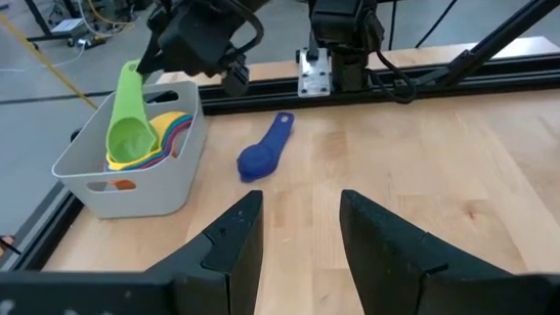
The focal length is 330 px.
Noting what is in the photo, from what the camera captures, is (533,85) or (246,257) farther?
(533,85)

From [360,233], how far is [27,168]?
2536 mm

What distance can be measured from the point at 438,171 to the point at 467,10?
3.073m

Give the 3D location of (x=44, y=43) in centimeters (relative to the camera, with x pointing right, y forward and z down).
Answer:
(-289.3, 393.6, -140.1)

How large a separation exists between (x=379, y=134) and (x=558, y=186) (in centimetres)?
19.8

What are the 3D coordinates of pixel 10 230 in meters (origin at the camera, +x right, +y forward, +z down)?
(-1.376, 1.643, 0.374)

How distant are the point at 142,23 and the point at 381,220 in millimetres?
4561

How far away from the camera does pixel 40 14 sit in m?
3.661

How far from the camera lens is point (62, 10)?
3.892 m

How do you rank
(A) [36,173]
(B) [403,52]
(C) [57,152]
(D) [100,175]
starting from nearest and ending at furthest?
(D) [100,175] < (B) [403,52] < (A) [36,173] < (C) [57,152]

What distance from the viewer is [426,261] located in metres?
0.062

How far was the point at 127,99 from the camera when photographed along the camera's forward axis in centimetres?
39.1

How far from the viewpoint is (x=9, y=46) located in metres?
4.032

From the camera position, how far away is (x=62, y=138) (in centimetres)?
223.8

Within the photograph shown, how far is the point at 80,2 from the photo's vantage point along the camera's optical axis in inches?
147.91

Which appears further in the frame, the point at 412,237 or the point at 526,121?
the point at 526,121

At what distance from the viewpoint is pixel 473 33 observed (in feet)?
8.174
